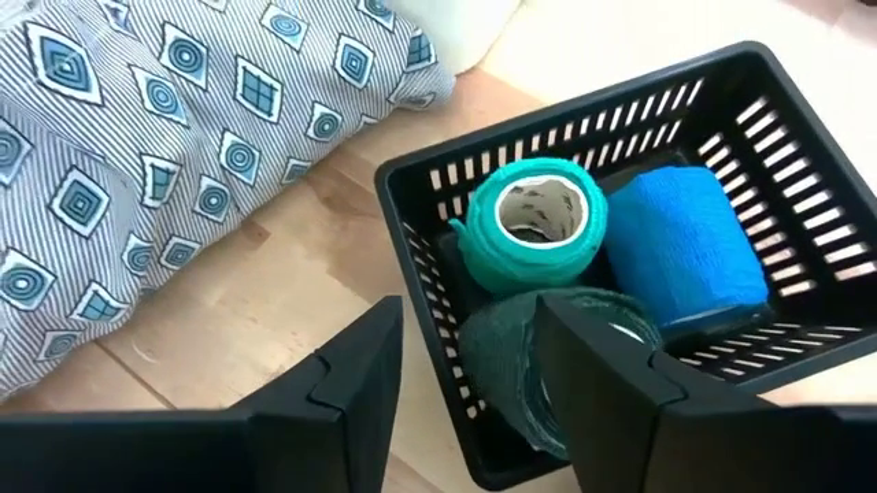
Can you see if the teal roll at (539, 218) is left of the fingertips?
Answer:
Nope
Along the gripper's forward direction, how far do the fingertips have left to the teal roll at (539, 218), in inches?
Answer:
2.7 inches
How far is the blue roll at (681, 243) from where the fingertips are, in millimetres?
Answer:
92 millimetres
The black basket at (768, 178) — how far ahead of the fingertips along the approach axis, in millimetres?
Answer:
79 millimetres
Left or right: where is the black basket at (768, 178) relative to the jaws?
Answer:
Right
